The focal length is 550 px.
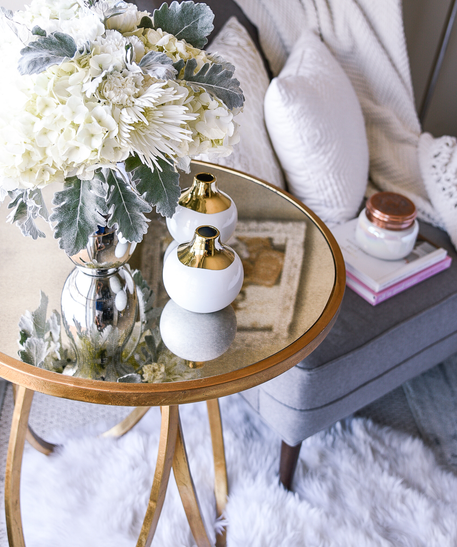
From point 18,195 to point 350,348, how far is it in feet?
2.12

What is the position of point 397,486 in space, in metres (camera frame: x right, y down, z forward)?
(0.35, 0.44, 1.14)

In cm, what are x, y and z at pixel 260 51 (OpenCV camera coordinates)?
(8, -57, 138)

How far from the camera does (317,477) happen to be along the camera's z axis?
1158mm

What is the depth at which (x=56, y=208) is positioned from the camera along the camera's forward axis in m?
0.62

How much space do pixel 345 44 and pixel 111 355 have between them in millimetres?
1144

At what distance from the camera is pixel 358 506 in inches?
43.3

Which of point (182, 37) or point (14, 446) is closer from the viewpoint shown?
point (182, 37)

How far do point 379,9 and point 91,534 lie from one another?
4.74ft

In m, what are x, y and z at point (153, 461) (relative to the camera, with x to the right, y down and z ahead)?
(-0.16, 0.39, 1.15)

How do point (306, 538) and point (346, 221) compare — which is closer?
point (306, 538)

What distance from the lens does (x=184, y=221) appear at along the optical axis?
79cm

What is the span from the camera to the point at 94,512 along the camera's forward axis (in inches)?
41.7

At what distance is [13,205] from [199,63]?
281 mm

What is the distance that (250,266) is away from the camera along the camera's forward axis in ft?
2.90

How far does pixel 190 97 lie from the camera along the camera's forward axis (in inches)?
23.9

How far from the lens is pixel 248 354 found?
709 millimetres

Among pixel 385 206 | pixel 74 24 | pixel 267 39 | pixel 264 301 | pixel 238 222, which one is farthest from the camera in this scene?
pixel 267 39

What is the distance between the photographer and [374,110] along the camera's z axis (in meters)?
1.49

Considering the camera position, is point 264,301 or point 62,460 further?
point 62,460

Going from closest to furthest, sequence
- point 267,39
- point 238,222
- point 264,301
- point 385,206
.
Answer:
point 264,301, point 238,222, point 385,206, point 267,39

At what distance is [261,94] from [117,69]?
0.72 metres

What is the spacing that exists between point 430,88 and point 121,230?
1.78 metres
